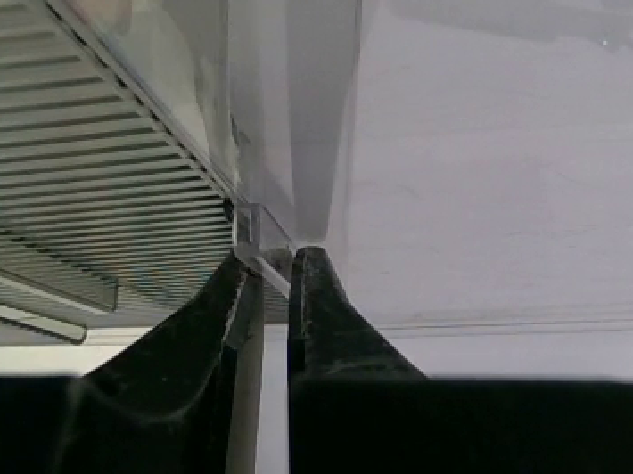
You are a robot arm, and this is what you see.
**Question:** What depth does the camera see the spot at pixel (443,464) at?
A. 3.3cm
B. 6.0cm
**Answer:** A.

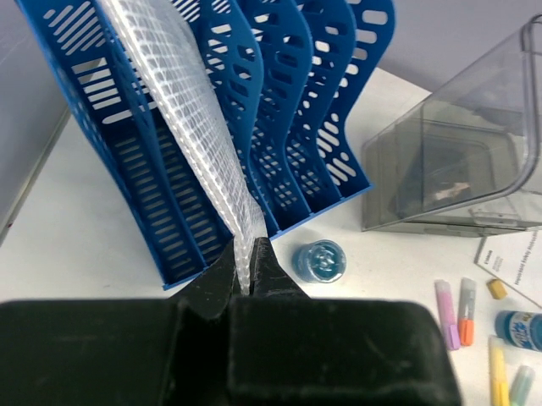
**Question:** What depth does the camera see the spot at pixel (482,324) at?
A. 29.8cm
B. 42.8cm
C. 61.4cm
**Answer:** C.

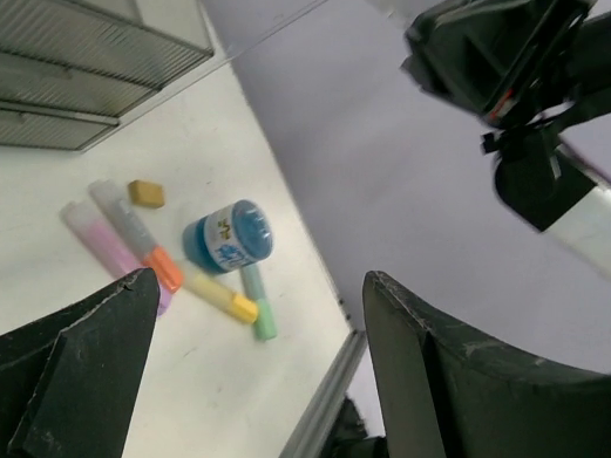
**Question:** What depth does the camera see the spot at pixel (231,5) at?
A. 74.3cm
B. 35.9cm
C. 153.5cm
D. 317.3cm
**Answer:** A.

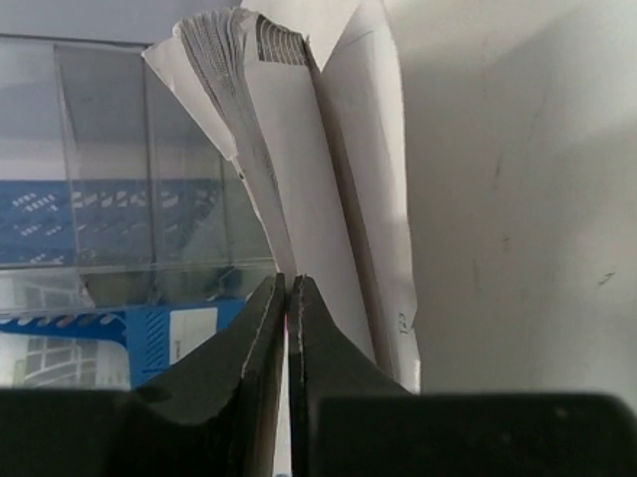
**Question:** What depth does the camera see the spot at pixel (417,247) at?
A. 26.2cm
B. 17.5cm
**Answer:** A.

